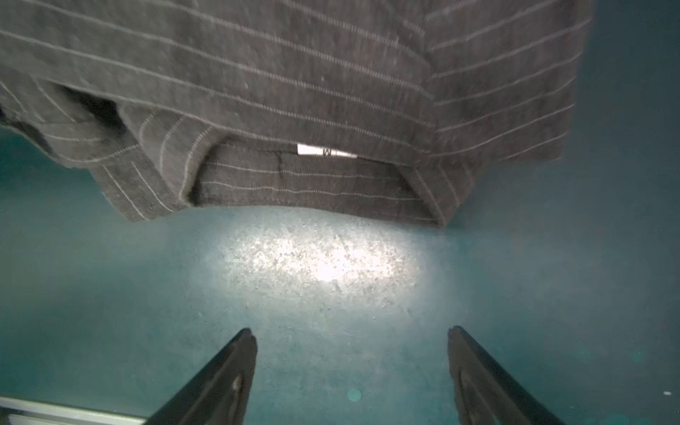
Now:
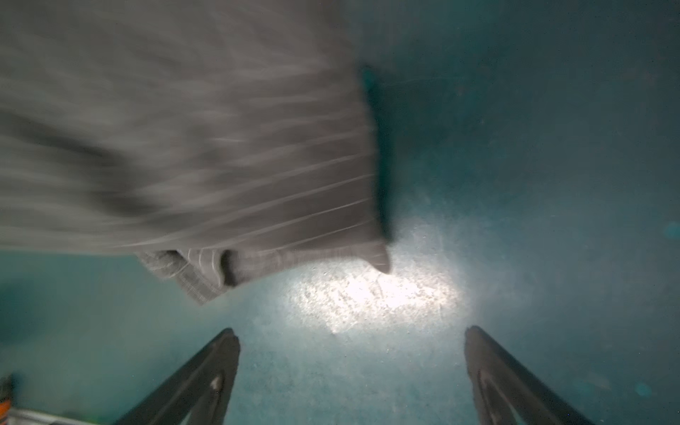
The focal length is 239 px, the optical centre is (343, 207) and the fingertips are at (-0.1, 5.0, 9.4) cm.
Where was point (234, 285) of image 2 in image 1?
[197, 204]
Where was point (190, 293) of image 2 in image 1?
[117, 200]
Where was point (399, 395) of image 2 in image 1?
[387, 356]
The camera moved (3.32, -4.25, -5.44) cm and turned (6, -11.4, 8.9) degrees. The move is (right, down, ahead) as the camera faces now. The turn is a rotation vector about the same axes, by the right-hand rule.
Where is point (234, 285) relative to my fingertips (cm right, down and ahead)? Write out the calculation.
Match in image 1: (197, 204)
Lens distortion: small, but non-square pixels can throw off triangulation
Depth by eye: about 22.9 cm
Right of the camera: about -10.4 cm
Down from the camera: about 7.0 cm
From the fingertips = (right, down, depth) - fingertips = (-10.4, 7.0, 22.9) - (-0.1, 5.0, 9.4) = (-10.3, 2.0, 13.5) cm
Between the fingers? no
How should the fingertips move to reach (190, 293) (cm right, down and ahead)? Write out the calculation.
Match in image 1: (117, 200)
Lens distortion: small, but non-square pixels can throw off triangulation
Depth by eye: about 22.2 cm
Right of the camera: about -14.3 cm
Down from the camera: about 7.5 cm
From the fingertips = (right, down, depth) - fingertips = (-14.3, 7.5, 22.2) - (-0.1, 5.0, 9.4) = (-14.2, 2.5, 12.8) cm
Between the fingers? no
